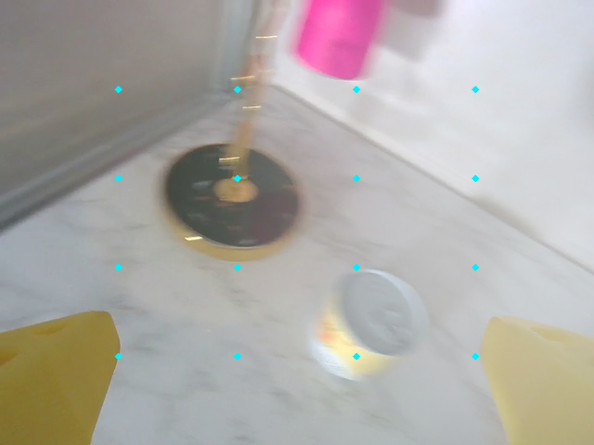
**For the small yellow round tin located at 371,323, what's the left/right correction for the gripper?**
right 5.5cm

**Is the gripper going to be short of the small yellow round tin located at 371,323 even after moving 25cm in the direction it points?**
no

